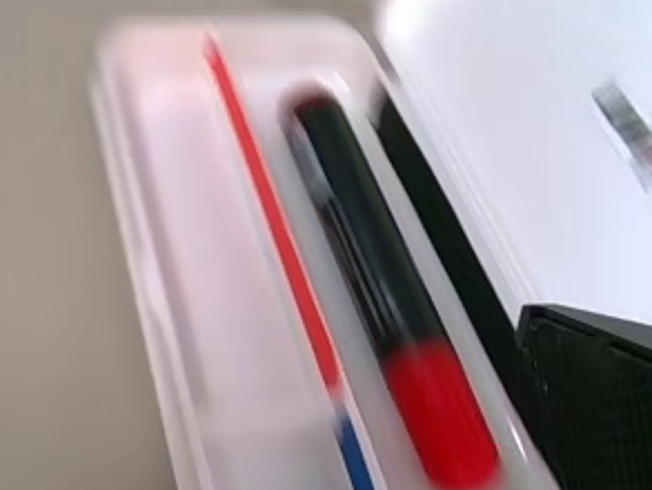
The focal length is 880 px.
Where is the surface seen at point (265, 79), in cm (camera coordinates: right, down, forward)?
(-2.0, -5.5, 29.3)

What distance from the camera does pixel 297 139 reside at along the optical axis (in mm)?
266

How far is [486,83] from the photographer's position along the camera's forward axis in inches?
10.82

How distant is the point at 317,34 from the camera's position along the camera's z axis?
295 mm

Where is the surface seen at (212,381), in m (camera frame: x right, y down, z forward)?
(-0.029, 0.035, 0.220)

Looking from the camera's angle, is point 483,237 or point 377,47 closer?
point 483,237

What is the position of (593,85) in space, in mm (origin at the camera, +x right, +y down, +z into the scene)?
(70, -43, 253)

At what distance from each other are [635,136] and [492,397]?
0.075 metres

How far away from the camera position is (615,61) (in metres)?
0.252

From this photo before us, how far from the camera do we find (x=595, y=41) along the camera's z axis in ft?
0.848

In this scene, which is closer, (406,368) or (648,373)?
(648,373)

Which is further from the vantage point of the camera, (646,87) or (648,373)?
(646,87)

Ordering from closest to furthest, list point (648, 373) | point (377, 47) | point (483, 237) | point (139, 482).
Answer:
point (648, 373), point (139, 482), point (483, 237), point (377, 47)

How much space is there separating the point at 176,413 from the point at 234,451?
0.055 ft

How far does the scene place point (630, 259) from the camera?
23.0 cm

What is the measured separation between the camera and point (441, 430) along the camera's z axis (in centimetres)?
20.8

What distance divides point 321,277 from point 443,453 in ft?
0.202

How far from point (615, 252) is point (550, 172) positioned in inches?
1.20

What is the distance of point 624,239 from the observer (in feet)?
0.763

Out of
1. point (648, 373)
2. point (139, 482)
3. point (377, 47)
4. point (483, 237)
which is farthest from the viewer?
point (377, 47)

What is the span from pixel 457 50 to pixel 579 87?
46mm

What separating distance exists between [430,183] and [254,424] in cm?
9.1

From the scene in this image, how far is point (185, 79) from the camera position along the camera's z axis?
28.3 centimetres
